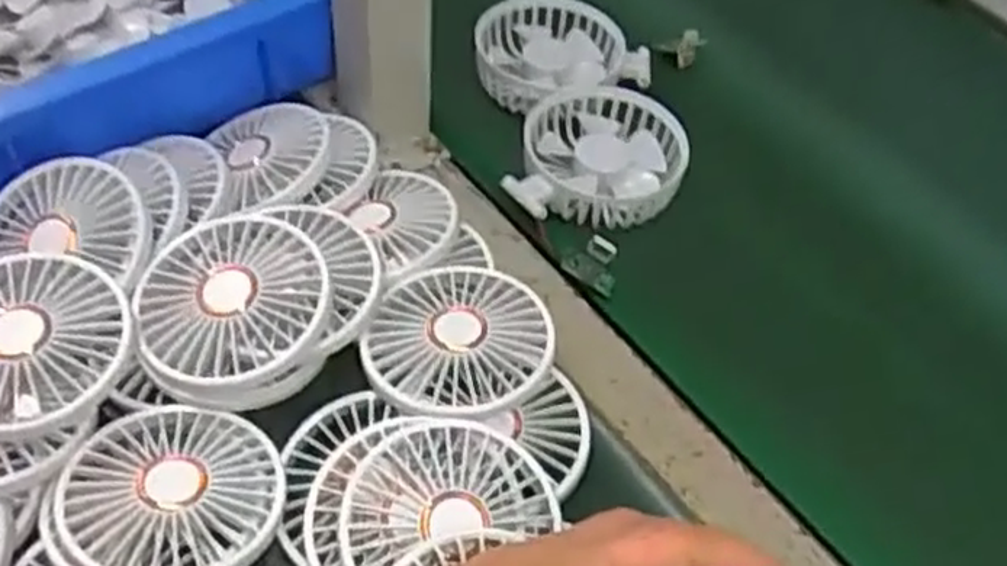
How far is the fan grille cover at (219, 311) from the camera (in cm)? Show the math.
Edges: (132, 302), (331, 302)
True size ≈ 9.1 cm
Size in pixels = 331 − 132 = 199 px
Focal length ≈ 980 px
Depth = focal length × true size ÷ size in pixels = 980 × 9.1 ÷ 199 = 44.8 cm
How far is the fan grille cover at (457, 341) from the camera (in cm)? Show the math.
Edges: (359, 341), (556, 341)
True size ≈ 9.3 cm
Size in pixels = 556 − 359 = 197 px
Depth = focal length × true size ÷ size in pixels = 980 × 9.3 ÷ 197 = 46.3 cm
